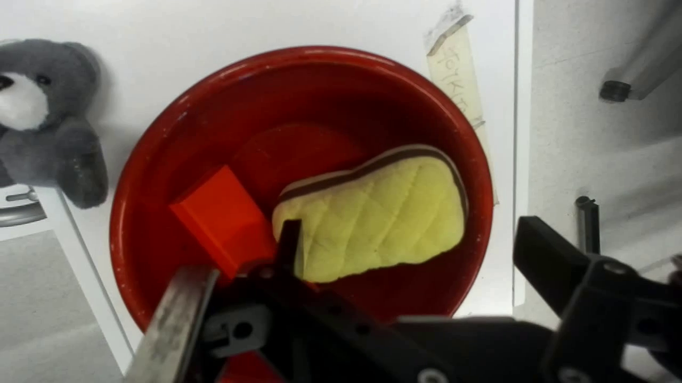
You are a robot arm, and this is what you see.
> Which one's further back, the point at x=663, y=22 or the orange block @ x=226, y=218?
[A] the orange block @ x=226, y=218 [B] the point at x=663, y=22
B
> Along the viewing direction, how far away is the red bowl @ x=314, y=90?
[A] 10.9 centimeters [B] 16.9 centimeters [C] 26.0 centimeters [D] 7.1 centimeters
B
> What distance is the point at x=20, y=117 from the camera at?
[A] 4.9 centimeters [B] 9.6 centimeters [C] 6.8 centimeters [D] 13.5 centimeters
D
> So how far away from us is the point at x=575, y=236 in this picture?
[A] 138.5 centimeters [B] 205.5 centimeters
A
